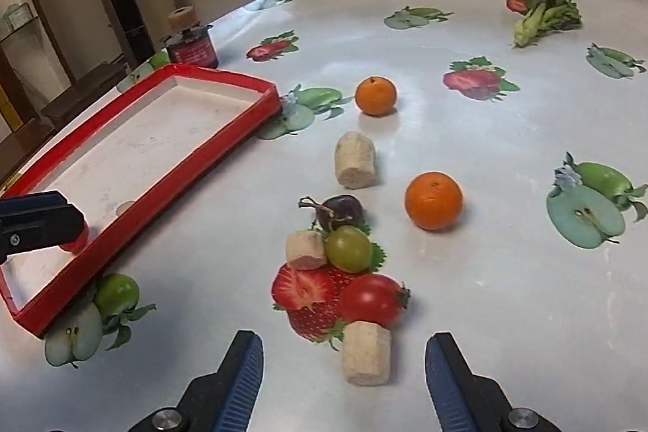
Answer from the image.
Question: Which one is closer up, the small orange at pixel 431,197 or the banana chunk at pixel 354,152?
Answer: The small orange

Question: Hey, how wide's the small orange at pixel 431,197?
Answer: 1.4in

